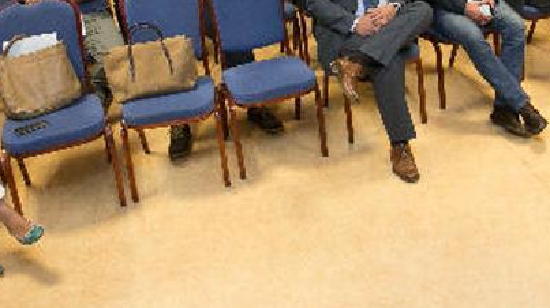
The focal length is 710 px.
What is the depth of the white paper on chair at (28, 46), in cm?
356.2
